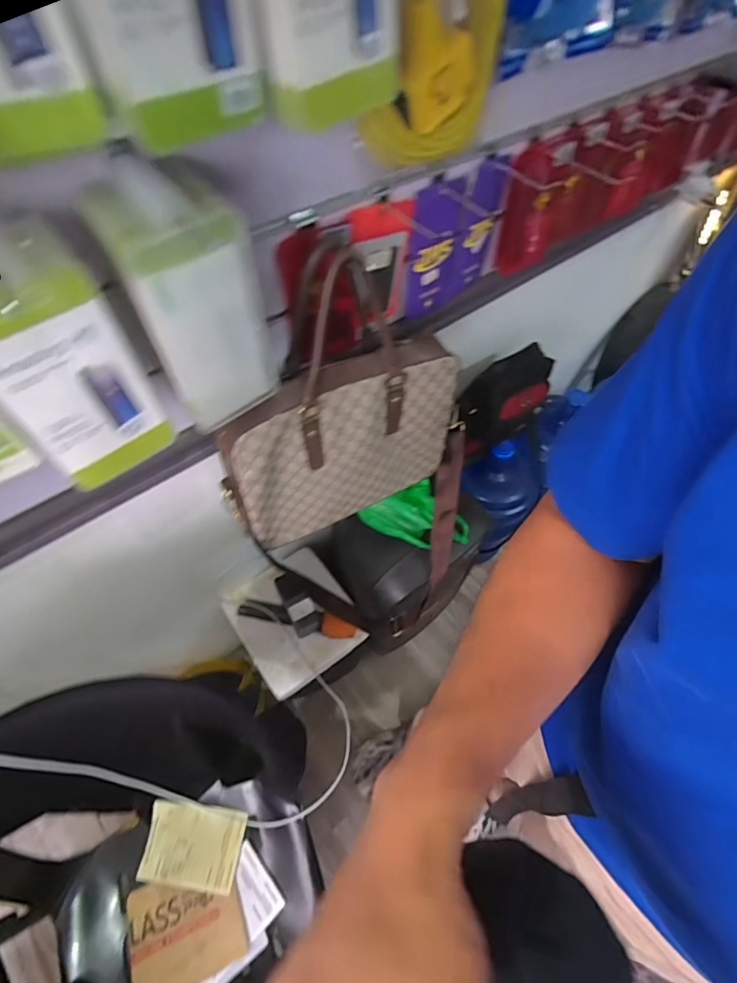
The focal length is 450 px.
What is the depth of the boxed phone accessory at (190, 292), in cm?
37.9
